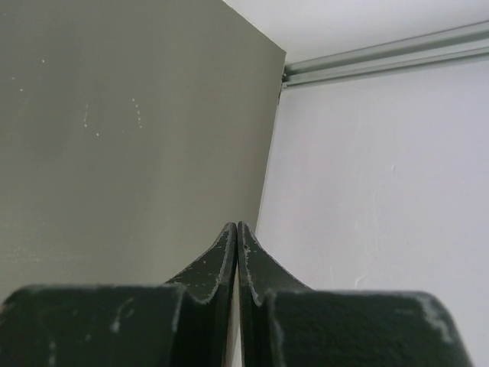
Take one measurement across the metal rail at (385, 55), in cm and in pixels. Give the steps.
Real size ~ 3.4 cm
Opposite edges: (383, 43), (389, 70)
Size in pixels = sqrt((389 - 383)**2 + (70 - 43)**2) = 28 px
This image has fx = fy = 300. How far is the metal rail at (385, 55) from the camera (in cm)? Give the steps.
Distance = focal length * real size / size in pixels = 300 * 3.4 / 28 = 36.4 cm
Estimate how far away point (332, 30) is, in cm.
37.8
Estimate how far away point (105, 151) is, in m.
0.273
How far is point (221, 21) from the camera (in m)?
0.354
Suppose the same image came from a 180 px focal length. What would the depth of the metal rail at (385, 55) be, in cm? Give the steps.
Distance = focal length * real size / size in pixels = 180 * 3.4 / 28 = 21.9 cm
